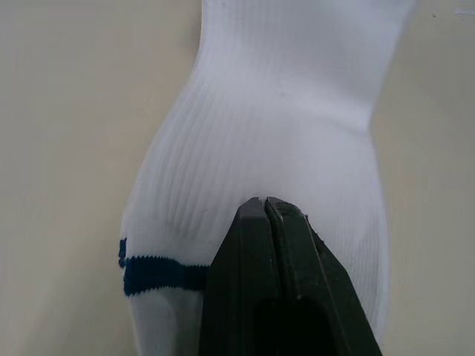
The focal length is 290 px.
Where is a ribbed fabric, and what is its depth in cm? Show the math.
Pixel: (268, 120)
Edge pixels: (149, 147), (376, 167)
Size in the image = √((376 − 149)² + (167 − 147)²) = 228 px
Actual size ≈ 8.5 cm
Distance = focal length × actual size ÷ size in the image = 290 × 8.5 ÷ 228 = 10.8 cm
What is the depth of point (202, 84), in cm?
11.4
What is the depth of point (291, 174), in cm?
10.6
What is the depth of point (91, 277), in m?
0.09
